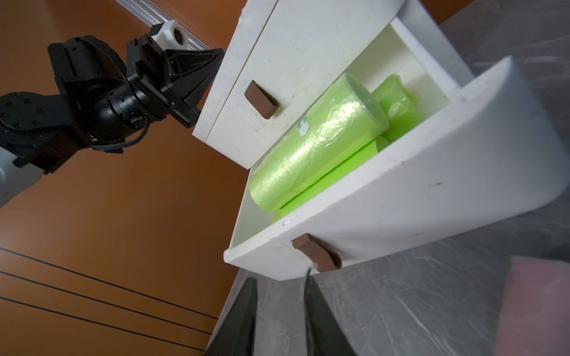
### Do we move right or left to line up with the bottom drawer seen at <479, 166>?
right

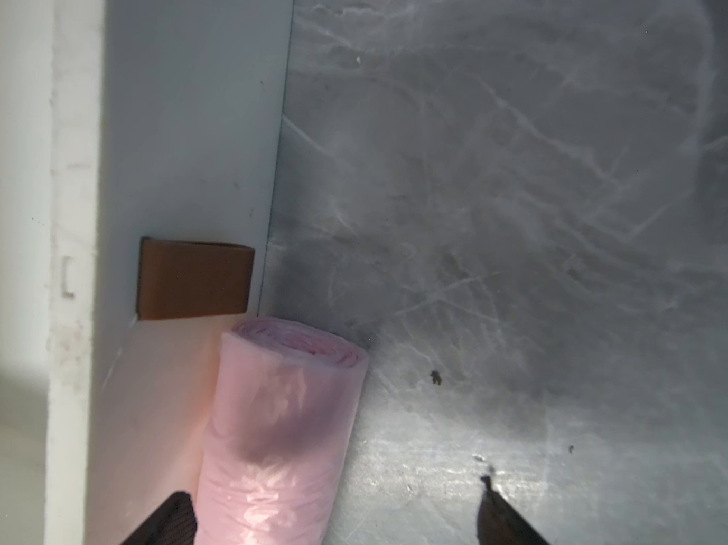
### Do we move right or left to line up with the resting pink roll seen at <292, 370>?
left

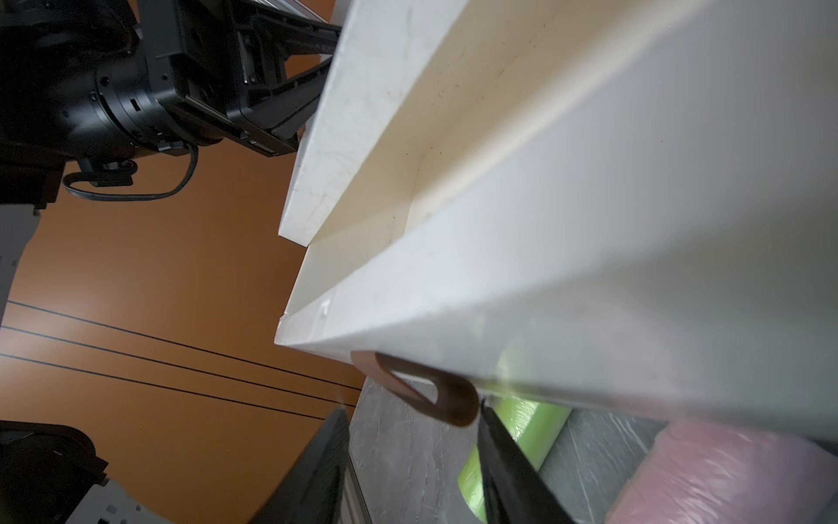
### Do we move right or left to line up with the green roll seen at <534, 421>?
right

